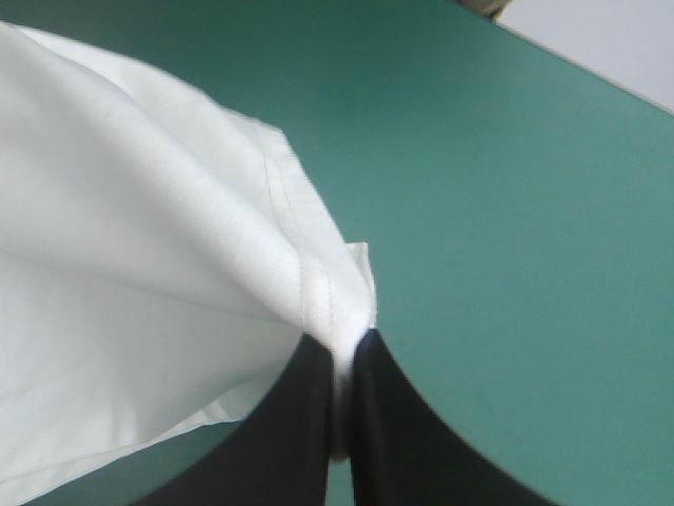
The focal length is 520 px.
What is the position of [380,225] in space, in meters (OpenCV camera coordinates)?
(0.032, -0.002, 0.377)

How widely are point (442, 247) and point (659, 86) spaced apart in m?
0.265

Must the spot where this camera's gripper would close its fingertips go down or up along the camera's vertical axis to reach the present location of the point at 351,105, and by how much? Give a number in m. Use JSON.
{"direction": "up", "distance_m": 0.127}

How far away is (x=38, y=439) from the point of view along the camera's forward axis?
288 mm

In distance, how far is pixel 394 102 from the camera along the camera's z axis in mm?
411

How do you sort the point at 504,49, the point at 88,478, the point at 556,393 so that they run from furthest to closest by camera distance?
the point at 504,49, the point at 556,393, the point at 88,478

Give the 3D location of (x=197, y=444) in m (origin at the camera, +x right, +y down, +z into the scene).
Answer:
(-0.081, 0.127, 0.308)

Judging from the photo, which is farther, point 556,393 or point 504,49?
point 504,49

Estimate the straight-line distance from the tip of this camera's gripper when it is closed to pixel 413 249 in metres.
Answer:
0.260

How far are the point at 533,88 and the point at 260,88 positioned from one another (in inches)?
8.97

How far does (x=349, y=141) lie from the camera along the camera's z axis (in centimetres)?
39.3

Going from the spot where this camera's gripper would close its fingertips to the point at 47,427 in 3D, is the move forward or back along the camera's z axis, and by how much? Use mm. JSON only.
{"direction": "forward", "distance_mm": 168}

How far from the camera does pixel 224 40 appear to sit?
0.401m

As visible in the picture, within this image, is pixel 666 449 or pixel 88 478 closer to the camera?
pixel 88 478

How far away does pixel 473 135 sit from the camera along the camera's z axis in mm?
415

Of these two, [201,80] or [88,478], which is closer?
[88,478]

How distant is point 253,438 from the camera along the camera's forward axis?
7.5cm

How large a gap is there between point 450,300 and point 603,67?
0.262 m

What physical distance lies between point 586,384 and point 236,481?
0.367m

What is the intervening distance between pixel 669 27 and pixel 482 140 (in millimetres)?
237

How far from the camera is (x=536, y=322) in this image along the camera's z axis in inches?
14.79

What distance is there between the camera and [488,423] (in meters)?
0.348

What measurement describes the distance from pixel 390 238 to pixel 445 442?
302 mm

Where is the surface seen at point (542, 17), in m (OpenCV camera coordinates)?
(0.182, -0.186, 0.463)

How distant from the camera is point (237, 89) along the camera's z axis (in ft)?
1.277

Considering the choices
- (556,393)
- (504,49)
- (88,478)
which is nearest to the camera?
(88,478)

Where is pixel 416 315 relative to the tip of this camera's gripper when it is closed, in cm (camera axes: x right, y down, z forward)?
(5.4, 2.9, 23.9)
